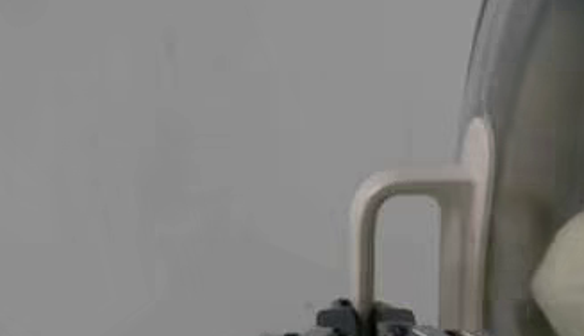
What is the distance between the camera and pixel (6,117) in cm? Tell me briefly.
Estimated at 54.7 centimetres.
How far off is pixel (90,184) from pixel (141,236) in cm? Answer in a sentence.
I'd say 6.6 centimetres.
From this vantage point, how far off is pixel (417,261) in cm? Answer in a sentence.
Pixel (417,261) sits about 52.0 centimetres away.
